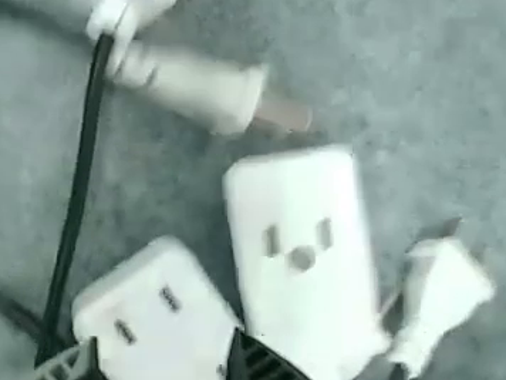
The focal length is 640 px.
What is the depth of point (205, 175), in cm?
16.8
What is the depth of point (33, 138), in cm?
15.2
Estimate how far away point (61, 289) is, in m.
0.15
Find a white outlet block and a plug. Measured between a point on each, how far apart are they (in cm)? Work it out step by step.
White outlet block: pixel (294, 202), depth ≈ 15.6 cm
Plug: pixel (162, 323), depth ≈ 14.2 cm
Offset in the image plane ≈ 4.2 cm
Depth offset = 15.6 - 14.2 = 1.4 cm
Distance = sqrt(offset in the image plane^2 + depth offset^2) = sqrt(4.2^2 + 1.4^2) = 4.4 cm
